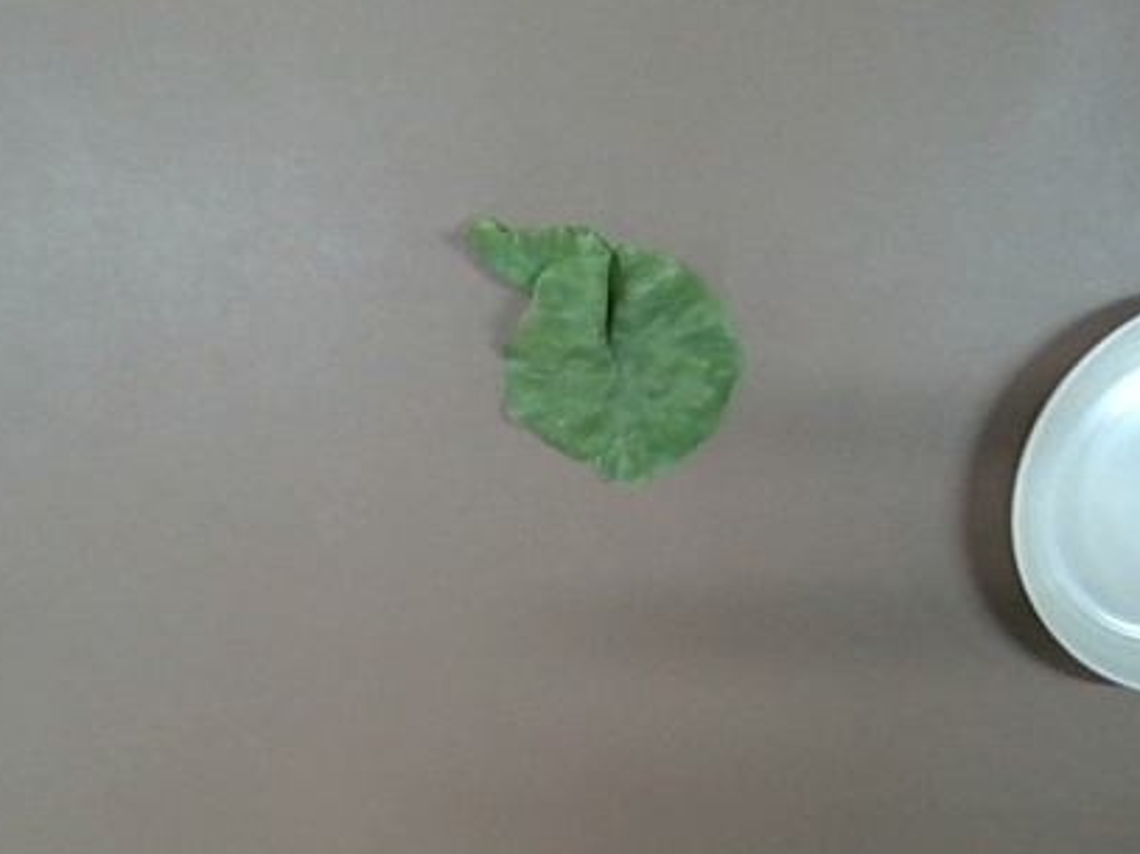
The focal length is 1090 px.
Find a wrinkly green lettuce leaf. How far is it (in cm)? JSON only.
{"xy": [623, 359], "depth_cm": 51.5}
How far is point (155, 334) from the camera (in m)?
0.52
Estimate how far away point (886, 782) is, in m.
0.57
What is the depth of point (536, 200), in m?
0.50
